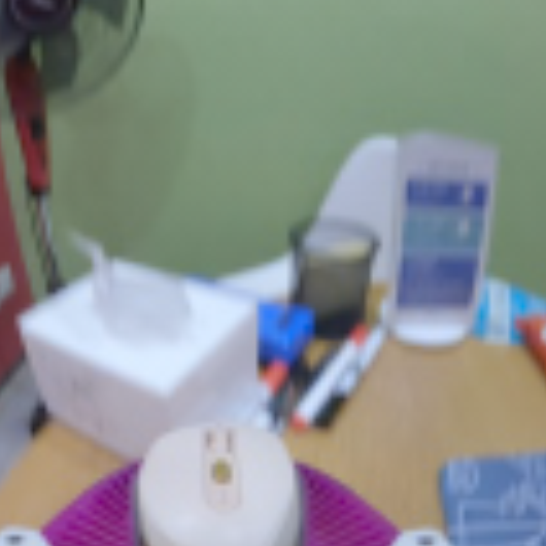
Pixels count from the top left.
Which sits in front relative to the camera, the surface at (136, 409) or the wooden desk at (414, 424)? The surface at (136, 409).
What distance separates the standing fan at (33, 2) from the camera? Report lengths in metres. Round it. Roughly 0.57 metres.
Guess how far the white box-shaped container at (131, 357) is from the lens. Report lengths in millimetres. Roughly 271 millimetres.
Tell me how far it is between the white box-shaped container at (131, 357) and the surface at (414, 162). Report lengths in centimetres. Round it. Roughly 29 centimetres.
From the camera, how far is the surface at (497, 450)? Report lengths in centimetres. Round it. Roughly 32 centimetres.
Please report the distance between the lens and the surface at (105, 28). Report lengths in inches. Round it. Roughly 29 inches.
